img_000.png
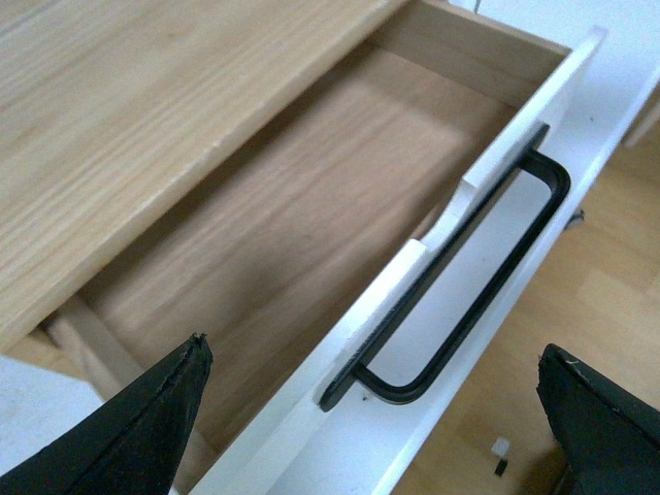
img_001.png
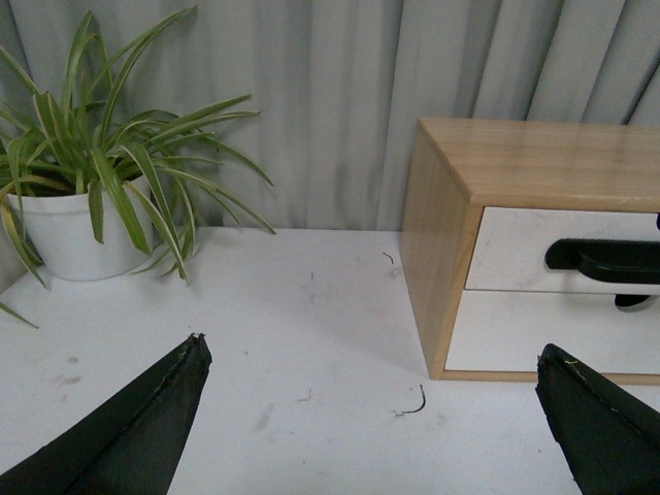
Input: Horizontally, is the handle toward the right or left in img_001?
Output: Right
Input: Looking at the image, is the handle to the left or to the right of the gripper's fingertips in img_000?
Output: Right
